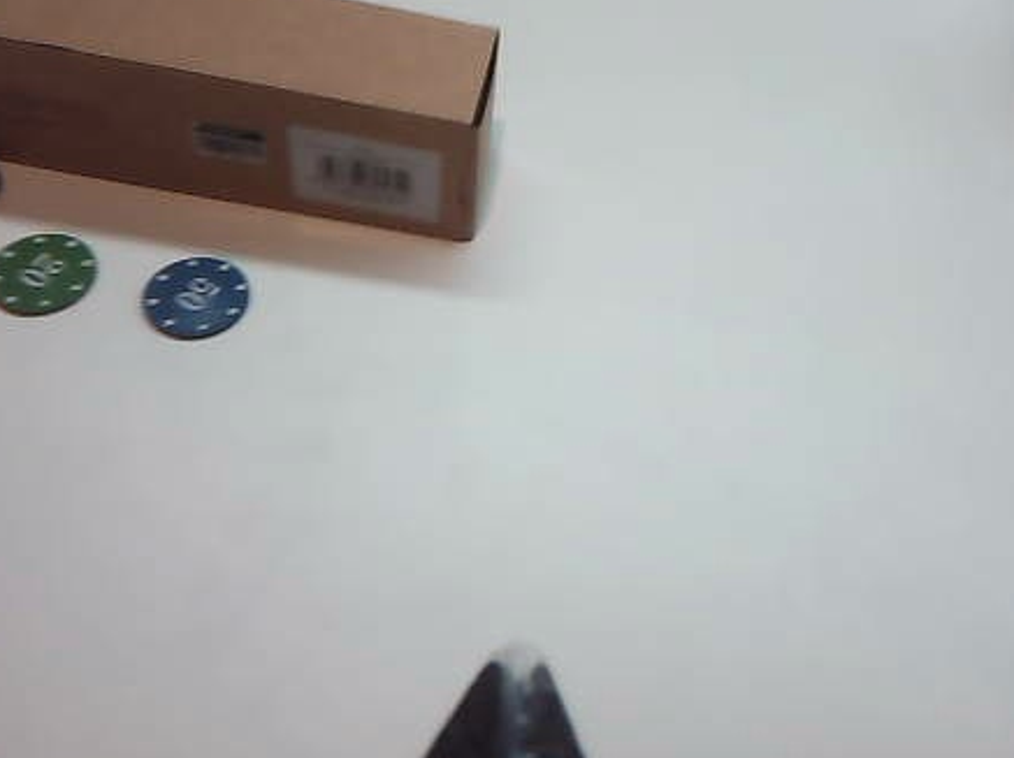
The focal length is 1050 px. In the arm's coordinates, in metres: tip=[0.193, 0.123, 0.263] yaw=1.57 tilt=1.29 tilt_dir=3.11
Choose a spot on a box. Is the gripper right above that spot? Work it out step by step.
Box: pixel (15, 49)
Spot straight below the gripper: below the image
Gap right in the image: about -0.202 m
Gap up in the image: about 0.280 m
Image right, in the arm's axes = (cos(yaw), sin(yaw)) = (cos(1.57), sin(1.57)) = (0.001, 1.000)
Image up, in the arm's axes = (-sin(yaw), cos(yaw)) = (-1.000, 0.001)
Move = gap right * image right + gap up * image up = -0.202 * (0.001, 1.000) + 0.280 * (-1.000, 0.001) = (-0.280, -0.202) m
New position = tip + move = (0.193, 0.123) + (-0.280, -0.202) = (-0.087, -0.079) m
Length of the move = sqrt((-0.280)^2 + (-0.202)^2) = 0.345 m
Lined up (within 0.02 m)? 0.345 >= 0.02, so no
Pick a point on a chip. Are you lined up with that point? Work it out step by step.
Chip: pixel (196, 295)
Spot straight below the gripper: below the image
Gap right in the image: about -0.132 m
Gap up in the image: about 0.223 m
Image right, in the arm's axes = (cos(yaw), sin(yaw)) = (cos(1.57), sin(1.57)) = (0.001, 1.000)
Image up, in the arm's axes = (-sin(yaw), cos(yaw)) = (-1.000, 0.001)
Move = gap right * image right + gap up * image up = -0.132 * (0.001, 1.000) + 0.223 * (-1.000, 0.001) = (-0.223, -0.132) m
New position = tip + move = (0.193, 0.123) + (-0.223, -0.132) = (-0.030, -0.009) m
Length of the move = sqrt((-0.223)^2 + (-0.132)^2) = 0.259 m
Lined up (within 0.02 m)? 0.259 >= 0.02, so no
